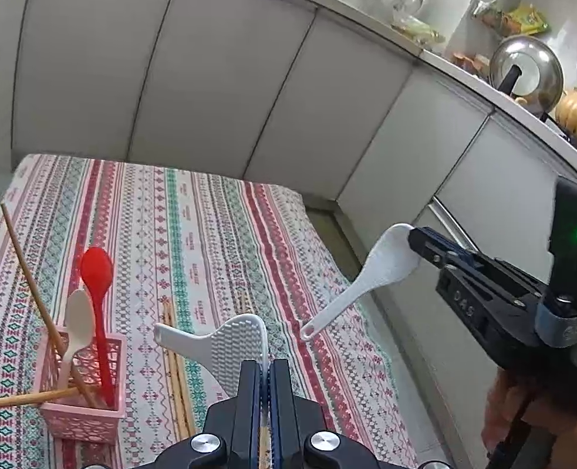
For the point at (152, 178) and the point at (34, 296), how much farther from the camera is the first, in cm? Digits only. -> 42.1
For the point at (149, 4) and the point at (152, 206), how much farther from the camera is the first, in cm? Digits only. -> 18.2
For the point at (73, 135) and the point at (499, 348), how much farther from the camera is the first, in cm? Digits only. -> 78.8
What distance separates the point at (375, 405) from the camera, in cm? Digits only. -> 46.7
